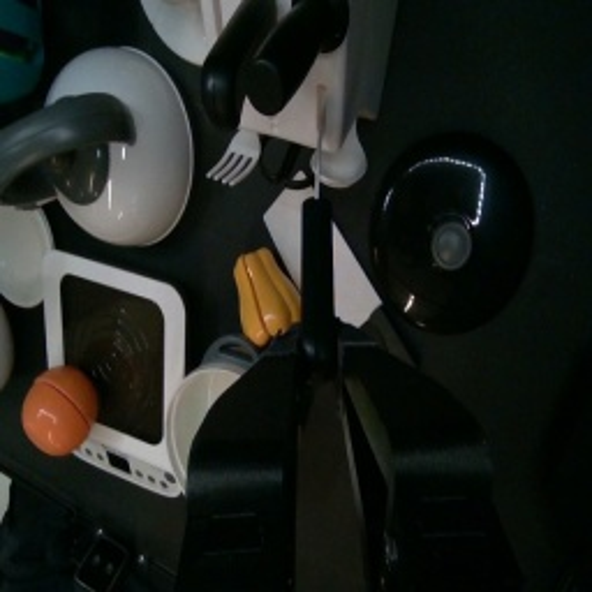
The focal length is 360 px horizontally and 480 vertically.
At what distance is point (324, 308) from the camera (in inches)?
4.97

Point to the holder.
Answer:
[313,84]

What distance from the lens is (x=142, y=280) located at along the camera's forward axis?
1.001 ft

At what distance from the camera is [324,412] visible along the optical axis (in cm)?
32.7

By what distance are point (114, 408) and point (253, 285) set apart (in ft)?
0.588

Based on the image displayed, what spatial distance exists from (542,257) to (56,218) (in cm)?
42.6

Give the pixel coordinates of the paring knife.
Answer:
(308, 269)

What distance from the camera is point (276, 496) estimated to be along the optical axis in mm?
71

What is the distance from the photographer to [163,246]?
33.4 cm

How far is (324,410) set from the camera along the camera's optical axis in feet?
1.070

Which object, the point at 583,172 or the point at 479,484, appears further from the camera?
the point at 583,172

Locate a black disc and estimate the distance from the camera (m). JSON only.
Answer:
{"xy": [452, 220], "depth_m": 0.245}

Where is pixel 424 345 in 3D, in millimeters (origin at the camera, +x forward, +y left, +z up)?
(289, -103, -29)

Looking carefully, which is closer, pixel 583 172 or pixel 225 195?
pixel 583 172

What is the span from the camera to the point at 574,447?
0.277 meters

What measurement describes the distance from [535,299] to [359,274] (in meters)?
0.127

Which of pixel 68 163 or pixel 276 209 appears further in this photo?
pixel 276 209

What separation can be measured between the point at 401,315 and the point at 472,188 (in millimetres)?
86

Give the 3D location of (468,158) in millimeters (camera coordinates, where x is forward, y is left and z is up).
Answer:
(243, -116, 70)

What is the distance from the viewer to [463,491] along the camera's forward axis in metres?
0.072
